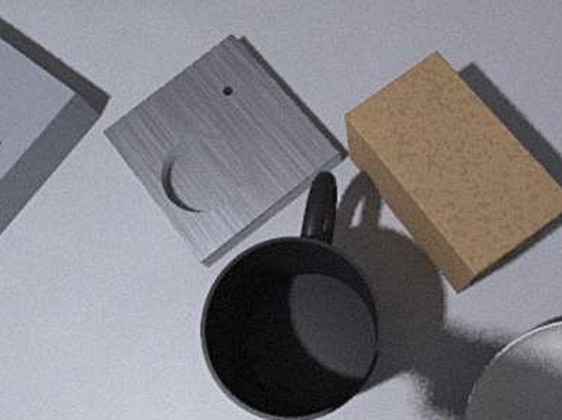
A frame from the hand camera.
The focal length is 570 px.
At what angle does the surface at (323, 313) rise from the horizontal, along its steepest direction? 0 deg
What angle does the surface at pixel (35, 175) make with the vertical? 0 deg
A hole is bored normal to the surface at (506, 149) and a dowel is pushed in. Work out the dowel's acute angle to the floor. 90 deg
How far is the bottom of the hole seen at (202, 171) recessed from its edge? 0.4 in
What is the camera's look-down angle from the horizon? 71 deg
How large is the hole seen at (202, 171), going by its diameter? 1.9 in
